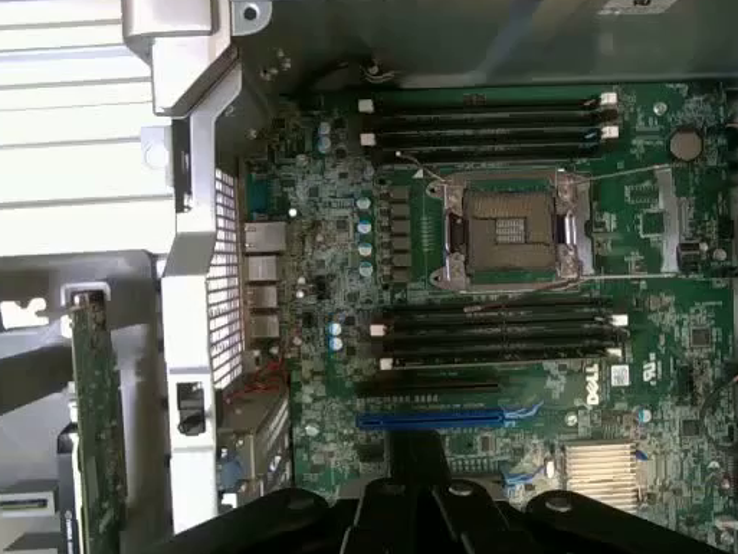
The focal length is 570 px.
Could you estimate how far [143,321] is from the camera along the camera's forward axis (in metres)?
0.374

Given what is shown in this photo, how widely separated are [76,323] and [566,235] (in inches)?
11.20

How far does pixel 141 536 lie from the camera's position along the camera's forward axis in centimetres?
37.3

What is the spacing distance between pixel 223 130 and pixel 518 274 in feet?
0.655

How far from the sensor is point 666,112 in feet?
1.151

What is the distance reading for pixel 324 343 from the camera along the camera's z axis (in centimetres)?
35.7

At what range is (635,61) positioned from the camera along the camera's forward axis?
315 mm

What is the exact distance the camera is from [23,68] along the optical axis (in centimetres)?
37.2

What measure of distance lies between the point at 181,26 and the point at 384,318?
7.75 inches

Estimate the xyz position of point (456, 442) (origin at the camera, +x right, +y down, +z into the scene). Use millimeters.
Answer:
(56, 105, 359)

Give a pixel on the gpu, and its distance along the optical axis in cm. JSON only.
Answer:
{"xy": [97, 425], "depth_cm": 31.3}

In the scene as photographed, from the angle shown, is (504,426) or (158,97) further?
(504,426)

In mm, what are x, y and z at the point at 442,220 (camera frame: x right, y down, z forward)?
(46, -35, 353)

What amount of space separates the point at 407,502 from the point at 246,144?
0.785 feet

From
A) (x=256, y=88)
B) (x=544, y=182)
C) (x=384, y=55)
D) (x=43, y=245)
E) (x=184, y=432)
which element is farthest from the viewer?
(x=43, y=245)

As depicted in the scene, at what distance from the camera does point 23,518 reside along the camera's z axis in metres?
0.364

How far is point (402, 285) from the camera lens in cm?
35.6
